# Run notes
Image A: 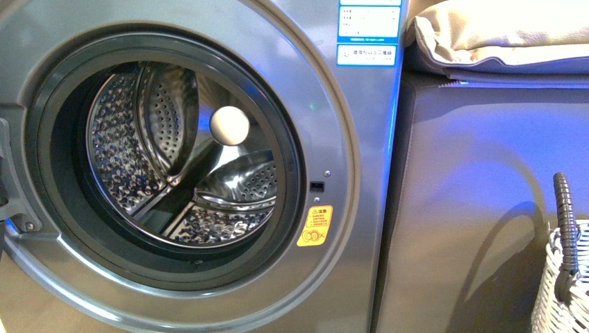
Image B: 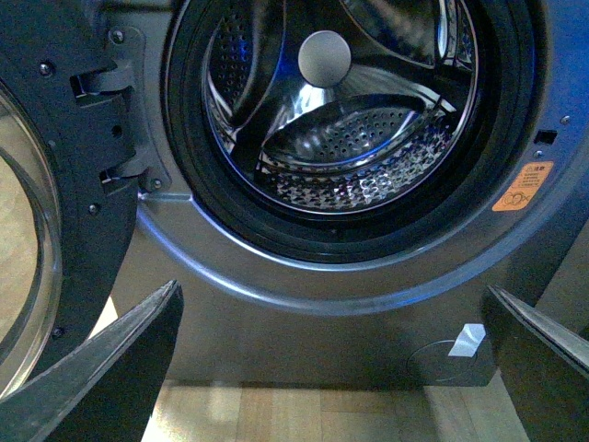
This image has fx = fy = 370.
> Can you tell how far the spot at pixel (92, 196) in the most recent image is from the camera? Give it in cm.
The spot at pixel (92, 196) in the most recent image sits about 32.6 cm away.
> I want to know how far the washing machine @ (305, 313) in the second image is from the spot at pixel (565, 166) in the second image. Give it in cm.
Close to 35.4 cm.
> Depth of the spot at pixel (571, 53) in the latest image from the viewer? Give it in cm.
Approximately 32.7 cm.
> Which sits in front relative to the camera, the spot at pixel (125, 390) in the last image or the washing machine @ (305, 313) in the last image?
Going with the spot at pixel (125, 390) in the last image.
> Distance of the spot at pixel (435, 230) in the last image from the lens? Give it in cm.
Roughly 46.0 cm from the viewpoint.
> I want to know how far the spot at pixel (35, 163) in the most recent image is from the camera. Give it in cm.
26.3 cm.
